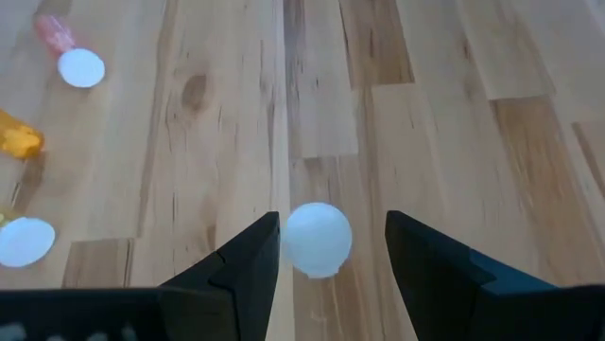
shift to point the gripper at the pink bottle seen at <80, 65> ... 17 cm left / 5 cm up
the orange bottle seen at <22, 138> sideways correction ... 20 cm left
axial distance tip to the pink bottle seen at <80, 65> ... 13 cm
